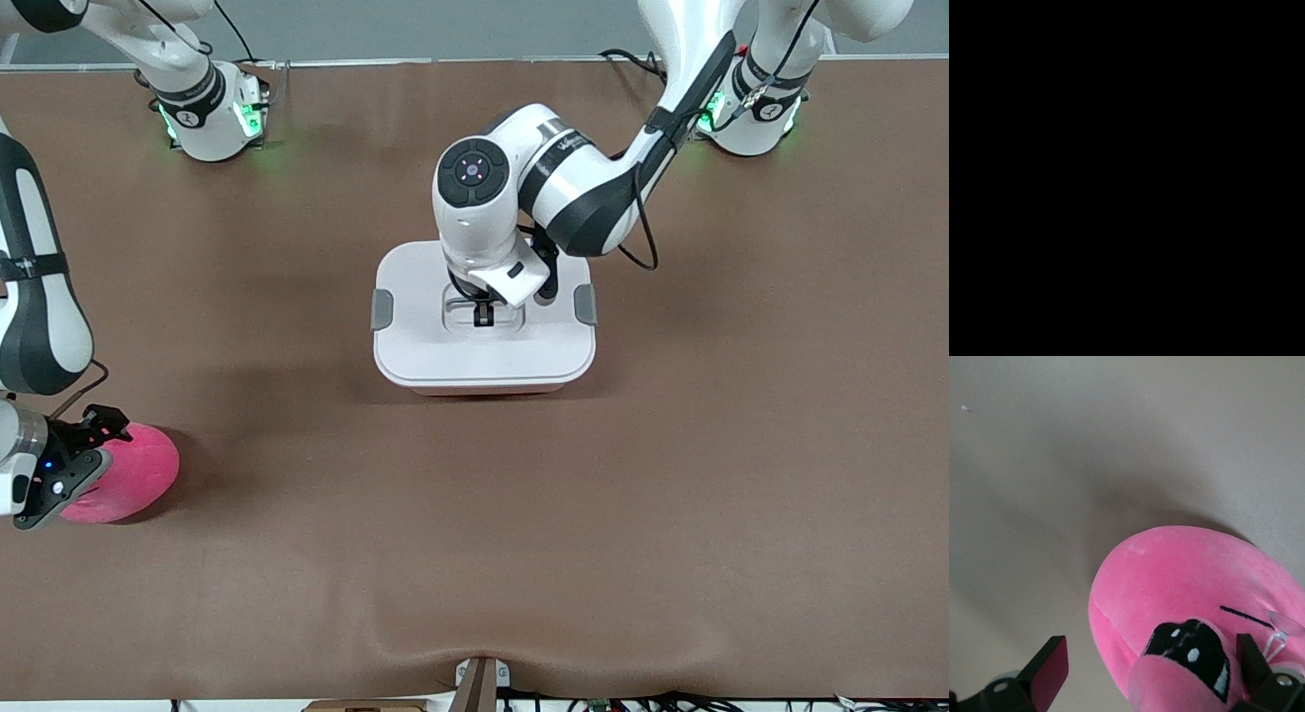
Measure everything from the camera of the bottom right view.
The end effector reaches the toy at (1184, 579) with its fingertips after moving 1 in right, 1 in up and 2 in forward.
